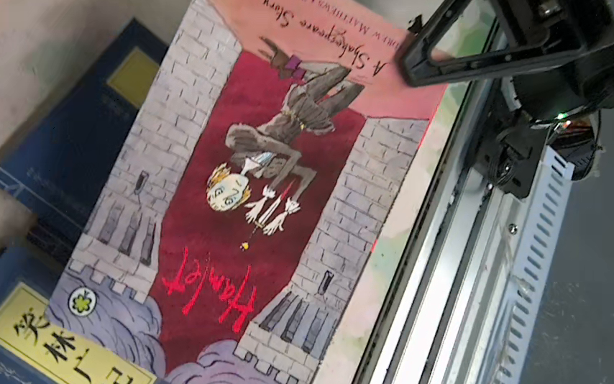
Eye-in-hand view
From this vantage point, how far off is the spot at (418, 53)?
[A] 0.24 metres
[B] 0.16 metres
A
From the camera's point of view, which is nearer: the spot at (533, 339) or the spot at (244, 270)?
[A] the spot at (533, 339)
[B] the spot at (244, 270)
B
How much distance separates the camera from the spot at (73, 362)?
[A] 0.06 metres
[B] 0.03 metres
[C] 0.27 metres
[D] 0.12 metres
C
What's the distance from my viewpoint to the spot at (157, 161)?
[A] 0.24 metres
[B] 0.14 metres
A
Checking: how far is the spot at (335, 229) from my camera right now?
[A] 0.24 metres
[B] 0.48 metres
A
